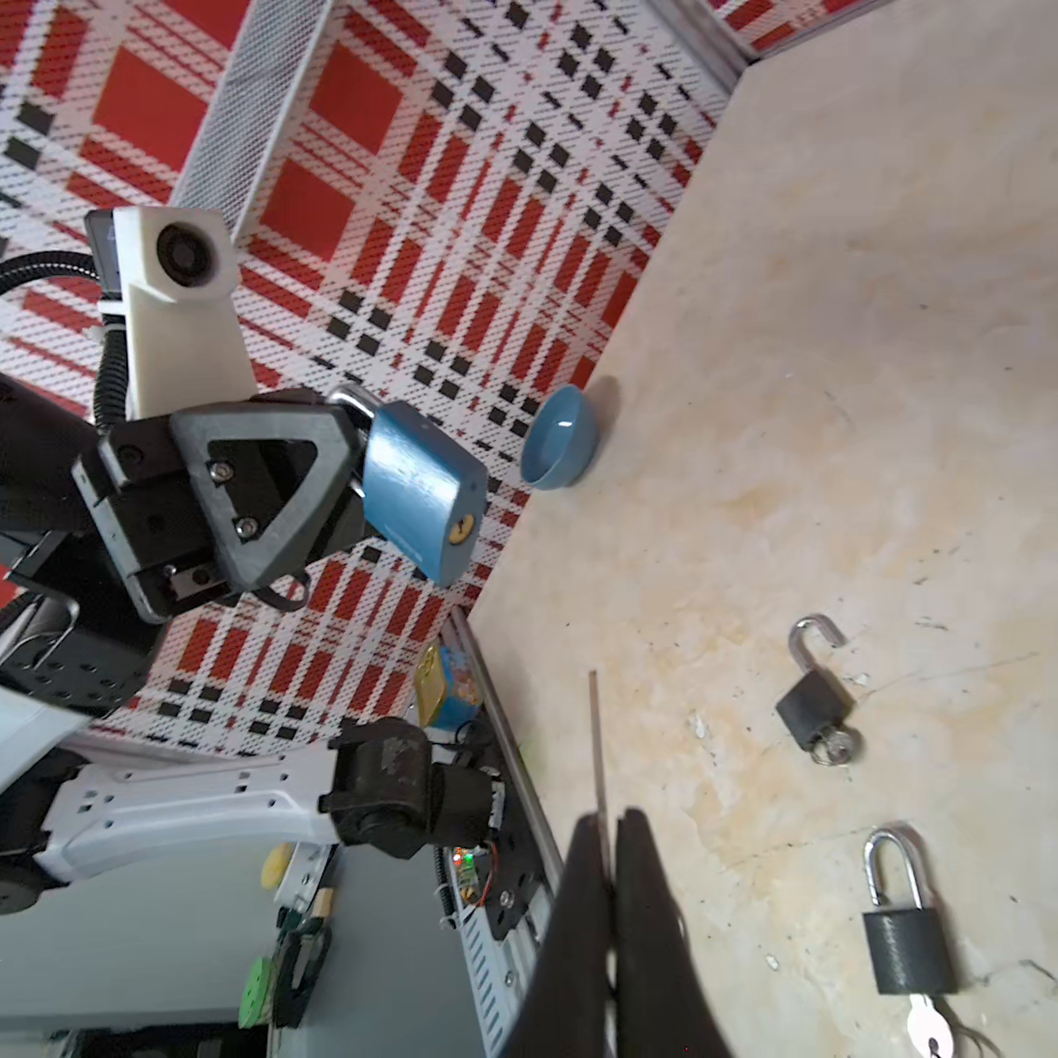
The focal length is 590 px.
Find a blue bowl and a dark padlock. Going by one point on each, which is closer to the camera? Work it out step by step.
Blue bowl: pixel (563, 468), depth ≈ 62.6 cm
Dark padlock: pixel (904, 931), depth ≈ 25.2 cm
Comparison: 25.2 < 62.6
Closer to the camera: dark padlock
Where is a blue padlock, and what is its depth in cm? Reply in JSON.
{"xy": [422, 475], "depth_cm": 17.7}
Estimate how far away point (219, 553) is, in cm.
22.7
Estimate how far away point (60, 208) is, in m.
0.538
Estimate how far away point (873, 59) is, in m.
0.503
